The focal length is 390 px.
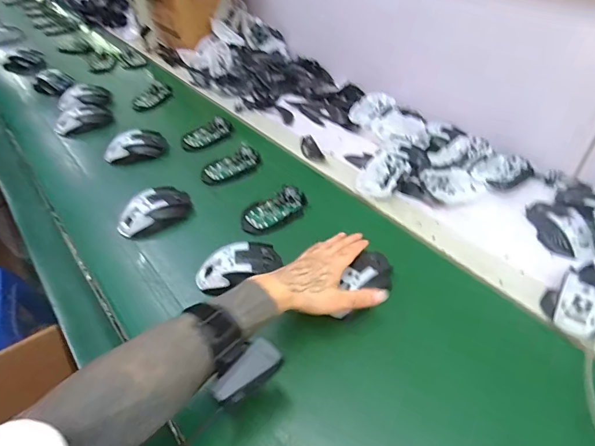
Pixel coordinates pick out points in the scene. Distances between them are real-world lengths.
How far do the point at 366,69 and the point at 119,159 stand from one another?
27.01 inches

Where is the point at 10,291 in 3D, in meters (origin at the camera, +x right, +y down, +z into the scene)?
(-0.706, 0.169, 1.010)

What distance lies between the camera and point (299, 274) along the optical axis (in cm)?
44.9

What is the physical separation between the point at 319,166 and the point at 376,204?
0.152 m

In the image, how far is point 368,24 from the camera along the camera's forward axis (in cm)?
102.9

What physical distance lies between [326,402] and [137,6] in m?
1.179

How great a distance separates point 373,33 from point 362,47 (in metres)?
0.046

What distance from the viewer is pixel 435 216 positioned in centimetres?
62.3

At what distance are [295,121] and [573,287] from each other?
0.618 m

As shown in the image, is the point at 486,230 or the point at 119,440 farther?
the point at 486,230

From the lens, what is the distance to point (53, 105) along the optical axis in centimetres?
99.5

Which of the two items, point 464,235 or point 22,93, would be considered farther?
point 22,93

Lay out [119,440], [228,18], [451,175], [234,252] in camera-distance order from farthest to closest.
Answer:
[228,18] → [451,175] → [234,252] → [119,440]

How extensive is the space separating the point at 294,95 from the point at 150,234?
1.662 ft

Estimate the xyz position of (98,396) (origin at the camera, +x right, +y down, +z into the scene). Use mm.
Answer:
(-150, 131, 303)

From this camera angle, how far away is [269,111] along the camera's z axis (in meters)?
0.900

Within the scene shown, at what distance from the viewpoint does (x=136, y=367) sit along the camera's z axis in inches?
12.77

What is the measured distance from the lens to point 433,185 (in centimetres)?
61.2

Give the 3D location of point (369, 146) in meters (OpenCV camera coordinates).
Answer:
(0.147, -0.155, 0.773)

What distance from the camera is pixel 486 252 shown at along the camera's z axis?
1.837 feet

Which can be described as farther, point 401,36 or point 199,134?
point 401,36

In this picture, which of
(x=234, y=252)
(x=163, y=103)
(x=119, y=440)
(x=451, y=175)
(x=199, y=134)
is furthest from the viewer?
(x=163, y=103)

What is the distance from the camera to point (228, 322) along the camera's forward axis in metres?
0.381
